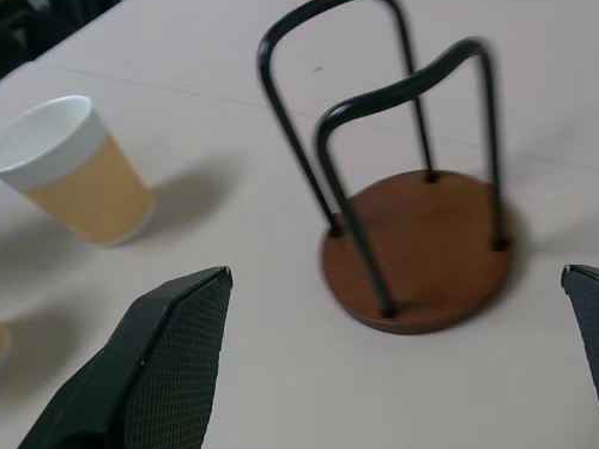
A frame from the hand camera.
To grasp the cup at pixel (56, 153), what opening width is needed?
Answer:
6.6 cm
